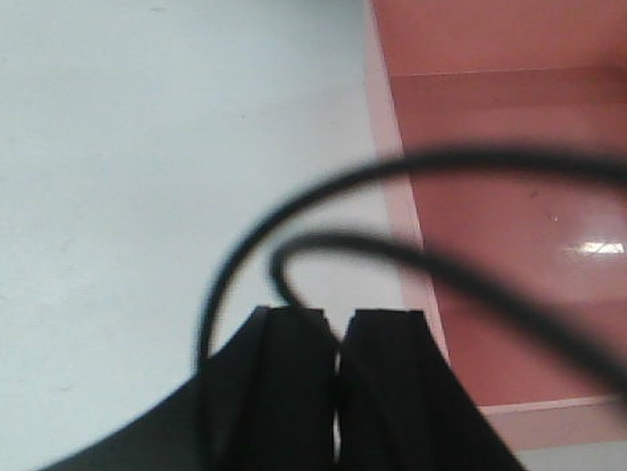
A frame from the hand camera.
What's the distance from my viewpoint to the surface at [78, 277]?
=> 41.3cm
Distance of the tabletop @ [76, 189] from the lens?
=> 45.1cm
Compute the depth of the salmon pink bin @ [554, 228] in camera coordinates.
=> 45.4cm
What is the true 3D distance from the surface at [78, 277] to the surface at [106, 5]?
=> 27.6cm
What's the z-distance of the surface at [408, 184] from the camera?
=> 37.7cm
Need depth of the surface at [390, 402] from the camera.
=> 8.5cm
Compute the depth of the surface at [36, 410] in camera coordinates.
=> 36.5cm
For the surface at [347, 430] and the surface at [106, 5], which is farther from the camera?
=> The surface at [106, 5]
